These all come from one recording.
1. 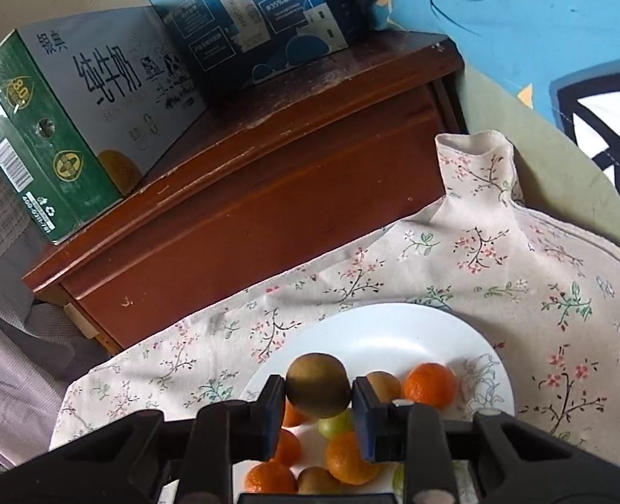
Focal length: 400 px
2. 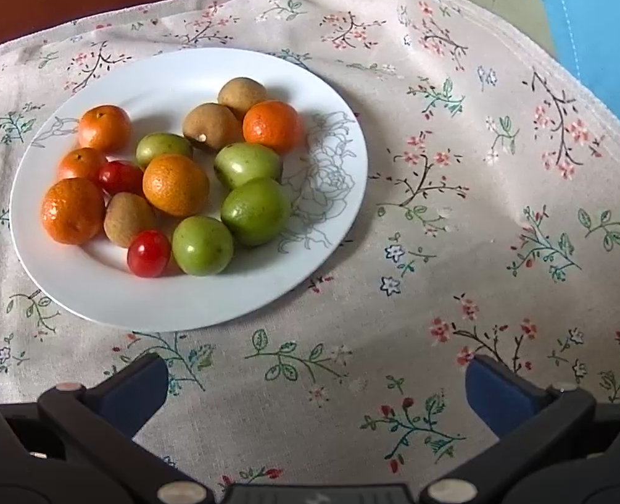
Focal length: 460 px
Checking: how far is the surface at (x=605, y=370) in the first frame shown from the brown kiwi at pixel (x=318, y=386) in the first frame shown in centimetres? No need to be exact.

The segment joining the surface at (x=605, y=370) in the first frame shown and the brown kiwi at pixel (x=318, y=386) in the first frame shown has a length of 19 cm.

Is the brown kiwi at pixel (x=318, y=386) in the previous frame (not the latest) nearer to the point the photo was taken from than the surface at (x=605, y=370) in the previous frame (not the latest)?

Yes.

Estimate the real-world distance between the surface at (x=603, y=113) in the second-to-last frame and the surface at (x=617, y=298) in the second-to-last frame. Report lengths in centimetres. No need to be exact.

The surface at (x=603, y=113) in the second-to-last frame and the surface at (x=617, y=298) in the second-to-last frame sit about 10 cm from each other.

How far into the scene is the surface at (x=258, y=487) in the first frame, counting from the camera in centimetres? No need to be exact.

As far as I can tell, the surface at (x=258, y=487) in the first frame is 20 cm from the camera.

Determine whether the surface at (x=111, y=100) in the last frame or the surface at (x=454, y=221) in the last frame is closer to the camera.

Of the surface at (x=111, y=100) in the last frame and the surface at (x=454, y=221) in the last frame, the camera is closer to the surface at (x=454, y=221) in the last frame.

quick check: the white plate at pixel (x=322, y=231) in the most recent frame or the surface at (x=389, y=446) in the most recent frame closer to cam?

Of the white plate at pixel (x=322, y=231) in the most recent frame and the surface at (x=389, y=446) in the most recent frame, the lower depth value goes to the surface at (x=389, y=446) in the most recent frame.

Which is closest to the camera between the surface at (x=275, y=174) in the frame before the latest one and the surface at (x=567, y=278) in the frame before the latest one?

From the camera's viewpoint, the closer of the surface at (x=275, y=174) in the frame before the latest one and the surface at (x=567, y=278) in the frame before the latest one is the surface at (x=567, y=278) in the frame before the latest one.

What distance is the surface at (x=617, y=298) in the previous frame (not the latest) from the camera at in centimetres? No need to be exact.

From where the picture was taken, the surface at (x=617, y=298) in the previous frame (not the latest) is about 17 cm away.

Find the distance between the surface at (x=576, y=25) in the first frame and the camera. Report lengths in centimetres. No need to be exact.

As far as I can tell, the surface at (x=576, y=25) in the first frame is 13 cm from the camera.

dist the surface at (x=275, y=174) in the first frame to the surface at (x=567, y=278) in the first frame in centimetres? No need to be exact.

distance from the surface at (x=275, y=174) in the first frame to the surface at (x=567, y=278) in the first frame is roughly 25 cm

